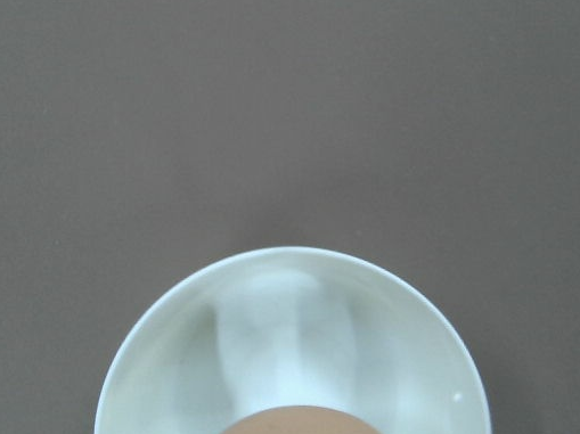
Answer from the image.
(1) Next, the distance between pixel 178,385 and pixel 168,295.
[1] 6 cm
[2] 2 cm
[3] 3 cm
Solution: [3]
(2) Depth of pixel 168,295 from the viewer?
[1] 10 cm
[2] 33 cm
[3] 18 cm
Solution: [3]
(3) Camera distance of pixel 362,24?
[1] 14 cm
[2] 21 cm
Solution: [2]
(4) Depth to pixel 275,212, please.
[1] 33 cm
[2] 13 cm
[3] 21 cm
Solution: [3]
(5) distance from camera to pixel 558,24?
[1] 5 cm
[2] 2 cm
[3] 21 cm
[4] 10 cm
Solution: [3]
